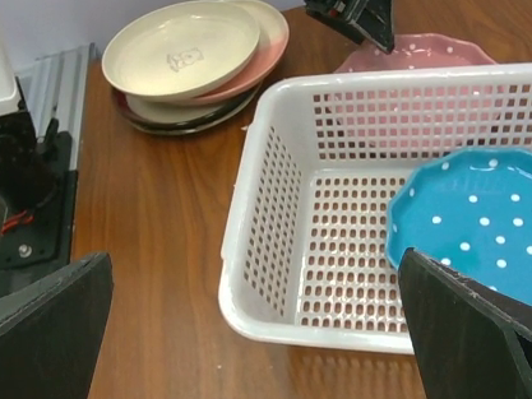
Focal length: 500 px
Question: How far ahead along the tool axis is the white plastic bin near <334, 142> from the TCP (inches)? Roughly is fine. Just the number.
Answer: 12

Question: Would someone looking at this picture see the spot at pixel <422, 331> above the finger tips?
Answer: nope

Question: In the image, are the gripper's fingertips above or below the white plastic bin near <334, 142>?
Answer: below

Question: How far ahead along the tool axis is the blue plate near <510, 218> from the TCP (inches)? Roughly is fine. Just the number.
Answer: 8

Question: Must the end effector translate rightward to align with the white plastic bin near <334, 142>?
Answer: yep

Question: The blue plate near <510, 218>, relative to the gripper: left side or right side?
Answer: right

